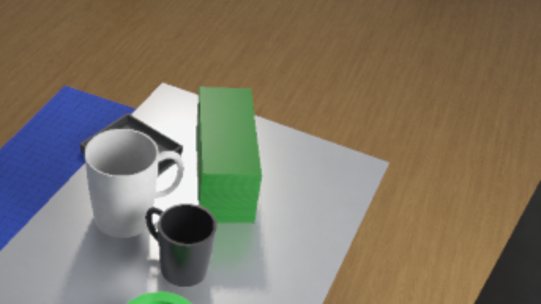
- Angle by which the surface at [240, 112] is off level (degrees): 0
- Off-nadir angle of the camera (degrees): 50
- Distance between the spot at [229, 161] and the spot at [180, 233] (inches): 4.7
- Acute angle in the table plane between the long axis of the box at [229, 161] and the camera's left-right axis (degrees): 84
